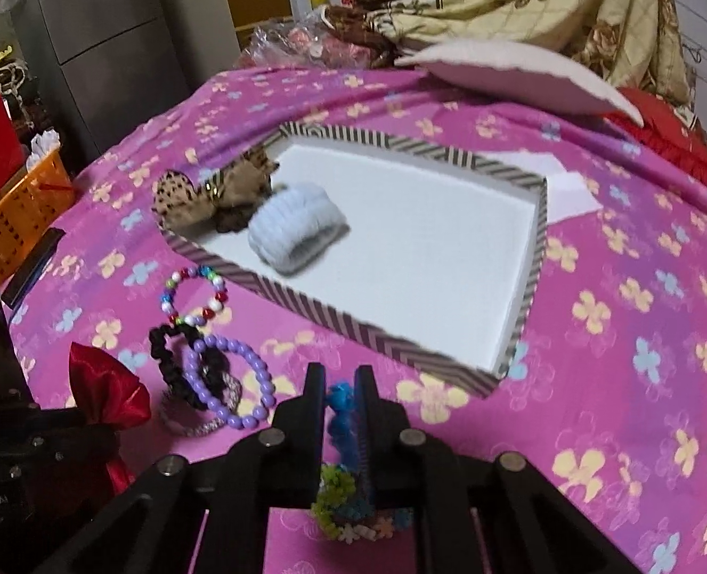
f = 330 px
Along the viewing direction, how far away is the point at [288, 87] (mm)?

about 633 mm

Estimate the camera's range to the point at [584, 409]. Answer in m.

about 0.175 m

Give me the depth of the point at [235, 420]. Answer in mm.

about 187 mm

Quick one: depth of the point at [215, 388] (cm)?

about 20.3 cm

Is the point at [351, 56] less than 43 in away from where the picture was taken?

yes

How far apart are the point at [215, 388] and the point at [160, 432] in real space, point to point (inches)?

about 2.3 in

